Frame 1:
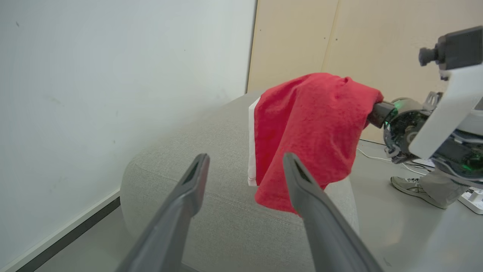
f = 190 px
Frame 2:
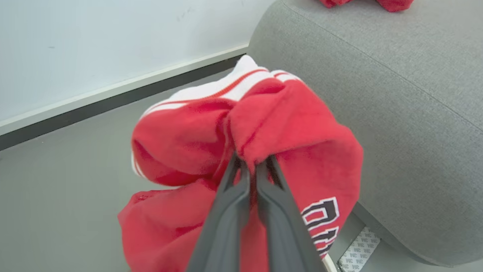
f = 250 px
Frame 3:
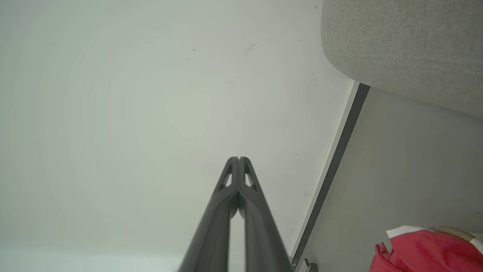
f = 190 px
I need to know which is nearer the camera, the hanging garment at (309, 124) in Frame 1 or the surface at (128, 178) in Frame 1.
hanging garment at (309, 124) in Frame 1
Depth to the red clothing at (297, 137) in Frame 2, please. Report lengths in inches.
4.0
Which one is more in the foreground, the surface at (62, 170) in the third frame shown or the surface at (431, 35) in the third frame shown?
surface at (431, 35) in the third frame shown
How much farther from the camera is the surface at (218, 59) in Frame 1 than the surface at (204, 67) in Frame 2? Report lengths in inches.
14.9
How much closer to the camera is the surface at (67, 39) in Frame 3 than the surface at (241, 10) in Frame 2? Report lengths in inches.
7.9
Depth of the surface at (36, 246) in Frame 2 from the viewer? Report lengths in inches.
16.7
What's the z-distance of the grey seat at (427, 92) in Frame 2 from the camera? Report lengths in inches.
12.6
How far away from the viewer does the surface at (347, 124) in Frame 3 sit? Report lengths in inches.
26.1
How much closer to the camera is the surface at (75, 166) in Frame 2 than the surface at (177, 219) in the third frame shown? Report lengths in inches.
12.7
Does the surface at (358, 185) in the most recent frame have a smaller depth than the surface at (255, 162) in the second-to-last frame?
no
